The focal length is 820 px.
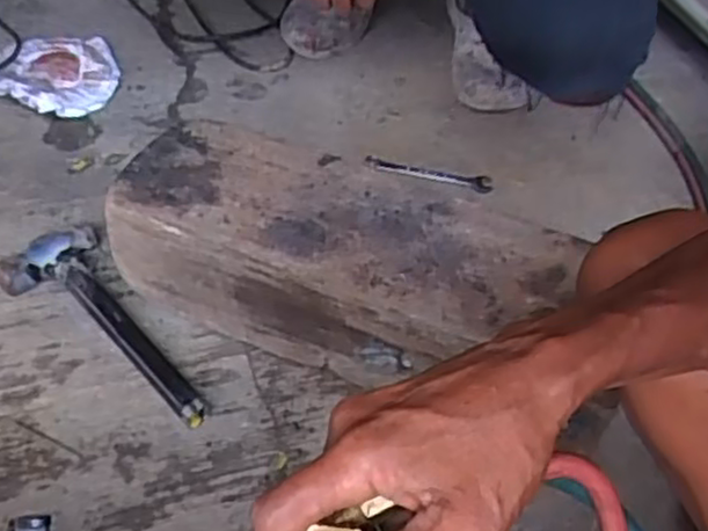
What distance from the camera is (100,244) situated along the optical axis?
93.1cm

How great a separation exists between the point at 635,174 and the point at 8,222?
78.1cm

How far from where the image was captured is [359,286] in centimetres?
70.8

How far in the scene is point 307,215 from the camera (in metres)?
0.757

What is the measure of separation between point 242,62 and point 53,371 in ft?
1.853

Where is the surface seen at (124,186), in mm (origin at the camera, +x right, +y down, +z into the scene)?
(-215, -74, 776)

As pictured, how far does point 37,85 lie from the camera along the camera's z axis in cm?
108.4

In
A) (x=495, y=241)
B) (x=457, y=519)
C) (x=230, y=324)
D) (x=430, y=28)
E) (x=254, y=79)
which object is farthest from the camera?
(x=430, y=28)

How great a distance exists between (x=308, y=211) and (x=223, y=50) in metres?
0.540

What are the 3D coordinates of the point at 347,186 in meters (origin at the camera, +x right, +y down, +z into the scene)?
(-0.007, -0.077, 0.788)

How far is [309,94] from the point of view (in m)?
1.152

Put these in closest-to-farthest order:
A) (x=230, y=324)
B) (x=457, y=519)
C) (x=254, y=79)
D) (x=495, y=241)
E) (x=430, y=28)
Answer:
(x=457, y=519), (x=495, y=241), (x=230, y=324), (x=254, y=79), (x=430, y=28)

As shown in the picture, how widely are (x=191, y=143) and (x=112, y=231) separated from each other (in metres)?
0.116

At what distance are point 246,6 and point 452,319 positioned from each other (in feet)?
2.454

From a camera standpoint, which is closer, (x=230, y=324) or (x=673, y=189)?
(x=230, y=324)

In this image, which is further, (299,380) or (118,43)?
(118,43)

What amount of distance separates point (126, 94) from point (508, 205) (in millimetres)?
536

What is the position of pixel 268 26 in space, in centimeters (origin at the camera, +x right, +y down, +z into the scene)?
(-13.0, -36.5, 125.1)

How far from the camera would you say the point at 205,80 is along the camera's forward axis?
1.158 metres

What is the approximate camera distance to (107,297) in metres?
0.844

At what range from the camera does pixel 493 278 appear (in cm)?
71.4

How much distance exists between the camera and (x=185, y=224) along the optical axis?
2.458ft

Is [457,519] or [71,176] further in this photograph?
[71,176]
